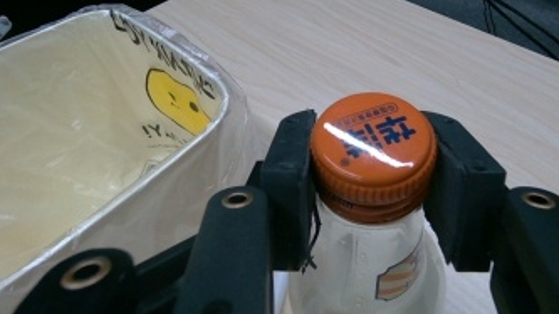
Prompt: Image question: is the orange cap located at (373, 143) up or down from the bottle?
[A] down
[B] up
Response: [B] up

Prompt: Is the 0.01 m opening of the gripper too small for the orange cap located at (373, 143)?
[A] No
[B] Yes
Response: [B] Yes

